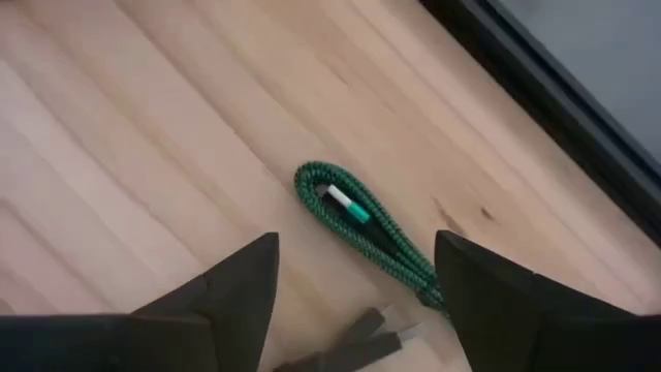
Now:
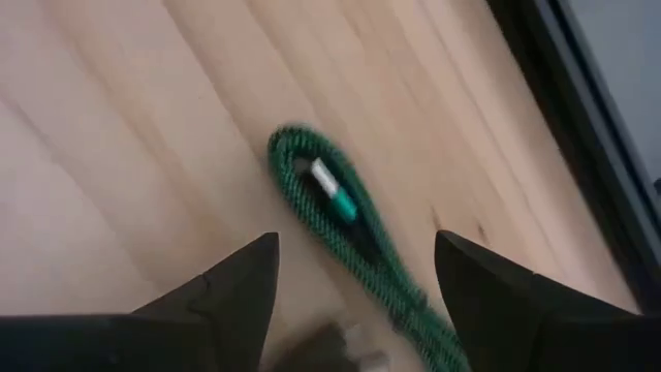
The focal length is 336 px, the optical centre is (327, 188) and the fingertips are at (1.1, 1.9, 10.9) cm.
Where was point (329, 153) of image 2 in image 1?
[343, 178]
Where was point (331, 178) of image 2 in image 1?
[345, 195]
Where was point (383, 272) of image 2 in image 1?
[398, 257]
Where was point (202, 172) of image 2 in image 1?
[251, 209]
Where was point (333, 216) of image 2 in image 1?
[350, 220]
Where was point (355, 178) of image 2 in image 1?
[365, 191]
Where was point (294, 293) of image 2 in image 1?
[333, 285]
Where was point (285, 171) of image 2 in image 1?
[310, 196]
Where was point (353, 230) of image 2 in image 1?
[369, 229]
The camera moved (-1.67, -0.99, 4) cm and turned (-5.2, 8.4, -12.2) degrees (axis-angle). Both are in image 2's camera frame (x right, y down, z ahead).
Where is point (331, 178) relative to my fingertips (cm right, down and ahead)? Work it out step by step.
Match in image 1: (345, 195)
Lens distortion: small
Corrected for the turn = (345, 195) rotated by (5.2, -8.4, 12.2) degrees = (297, 163)
Disparity in x = 297 - 331 = -34 px
Pixels from centre = 297 - 327 = -30 px
Depth = (focal length * move right - pixels from centre * move ahead) / disparity = (336 * (-1.67) - (-30) * 4) / (-34) = (-561.12 - (-120)) / (-34) = -441.12 / (-34) = 13.0 cm
Right of the camera = (x - centre x) * depth / focal length = (331 - 327) * 13.0 / 336 = 0.2 cm
Down from the camera = (y - centre y) * depth / focal length = (178 - 188) * 13.0 / 336 = -0.4 cm
From the fingertips = (right, down, depth) - fingertips = (0.2, -0.4, 13.0) - (1.1, 1.9, 10.9) = (-0.9, -2.3, 2.1) cm
If I closed now, would that point be between the fingertips? no
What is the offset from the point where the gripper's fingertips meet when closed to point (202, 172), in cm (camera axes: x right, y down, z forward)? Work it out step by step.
Match in image 1: (251, 209)
Lens distortion: small
Corrected for the turn = (251, 209) rotated by (5.2, -8.4, 12.2) degrees = (198, 156)
Disparity in y = 156 - 172 = -16 px
Pixels from centre = 156 - 188 = -32 px
Depth = (focal length * move down - pixels from centre * move ahead) / disparity = (336 * (-0.99) - (-32) * 4) / (-16) = (-332.64 - (-128)) / (-16) = -204.64 / (-16) = 12.8 cm
Right of the camera = (x - centre x) * depth / focal length = (202 - 327) * 12.8 / 336 = -4.8 cm
Down from the camera = (y - centre y) * depth / focal length = (172 - 188) * 12.8 / 336 = -0.6 cm
From the fingertips = (right, down, depth) - fingertips = (-4.8, -0.6, 12.8) - (1.1, 1.9, 10.9) = (-5.9, -2.5, 1.9) cm
If I closed now, would that point be between the fingertips? no
